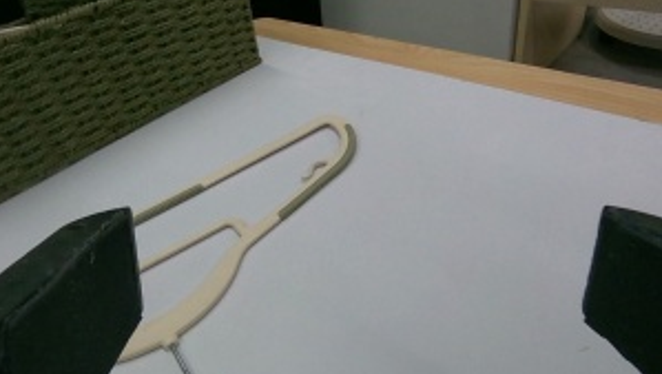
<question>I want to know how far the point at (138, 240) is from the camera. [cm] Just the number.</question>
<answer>33.7</answer>
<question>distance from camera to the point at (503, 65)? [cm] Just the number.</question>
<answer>50.8</answer>
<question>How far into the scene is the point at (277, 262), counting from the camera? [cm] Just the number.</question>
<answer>30.2</answer>
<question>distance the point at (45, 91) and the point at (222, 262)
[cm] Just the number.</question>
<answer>22.6</answer>
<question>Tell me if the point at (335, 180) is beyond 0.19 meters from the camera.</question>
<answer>Yes</answer>
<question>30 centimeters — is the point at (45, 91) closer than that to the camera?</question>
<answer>No</answer>
